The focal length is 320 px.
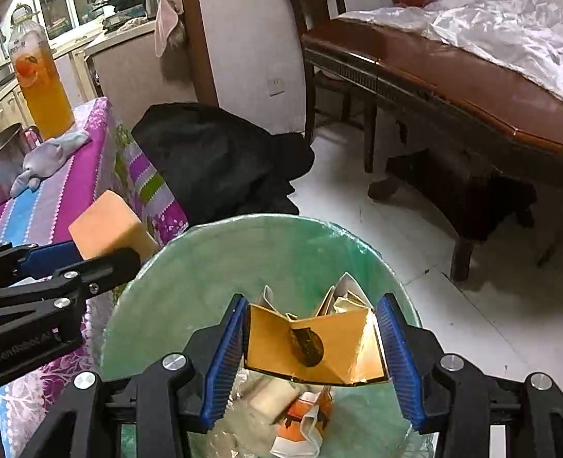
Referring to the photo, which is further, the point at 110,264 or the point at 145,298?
the point at 145,298

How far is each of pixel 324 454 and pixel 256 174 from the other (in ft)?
3.931

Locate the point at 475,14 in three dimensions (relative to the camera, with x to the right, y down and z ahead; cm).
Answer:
(56.1, -64.7, 64.8)

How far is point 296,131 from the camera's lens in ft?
5.880

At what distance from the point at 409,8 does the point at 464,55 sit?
0.598 metres

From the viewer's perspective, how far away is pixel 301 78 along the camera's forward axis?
1.576m

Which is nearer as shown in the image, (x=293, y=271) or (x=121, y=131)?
(x=293, y=271)

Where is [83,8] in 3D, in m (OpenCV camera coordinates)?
(-2.212, -2.293, 2.255)

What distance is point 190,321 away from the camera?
29.9 centimetres

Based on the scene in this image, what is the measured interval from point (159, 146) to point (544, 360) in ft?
5.712

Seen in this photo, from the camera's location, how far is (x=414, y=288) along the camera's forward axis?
99.4 centimetres

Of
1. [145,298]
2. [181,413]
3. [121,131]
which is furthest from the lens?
[121,131]

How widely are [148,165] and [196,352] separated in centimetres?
82.1

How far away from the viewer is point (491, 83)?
1.380 feet

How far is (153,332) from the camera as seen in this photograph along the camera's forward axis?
260 millimetres

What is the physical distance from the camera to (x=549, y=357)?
27.27 inches

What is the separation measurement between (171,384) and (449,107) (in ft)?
1.577

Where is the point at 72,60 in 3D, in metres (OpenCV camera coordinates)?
(-1.998, -1.523, 2.151)

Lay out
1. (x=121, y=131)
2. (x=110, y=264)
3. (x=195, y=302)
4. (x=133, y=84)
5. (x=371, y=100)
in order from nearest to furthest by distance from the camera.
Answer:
(x=110, y=264)
(x=195, y=302)
(x=371, y=100)
(x=121, y=131)
(x=133, y=84)

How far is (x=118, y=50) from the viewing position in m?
1.276

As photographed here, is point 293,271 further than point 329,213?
No

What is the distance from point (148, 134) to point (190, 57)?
1.404ft

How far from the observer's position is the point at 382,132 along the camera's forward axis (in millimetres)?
1664
